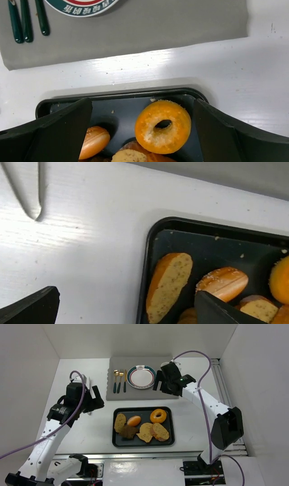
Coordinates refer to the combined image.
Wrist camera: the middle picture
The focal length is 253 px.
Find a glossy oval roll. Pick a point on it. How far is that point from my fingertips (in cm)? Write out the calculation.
Where the fingertips would meet: at (125, 293), depth ~ 14.9 cm
Glossy oval roll: at (223, 284), depth ~ 34.3 cm
Forward = object depth - fingertip depth = 34.3 - 14.9 = 19.4 cm
Right of the fingertips ~ 12.6 cm
Down from the fingertips ~ 0.9 cm
Straight-line distance = sqrt(forward**2 + right**2 + down**2) = sqrt(19.4**2 + 12.6**2 + 0.9**2) = 23.2 cm
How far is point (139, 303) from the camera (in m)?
0.345
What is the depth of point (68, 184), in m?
0.329
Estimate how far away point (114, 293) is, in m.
0.355
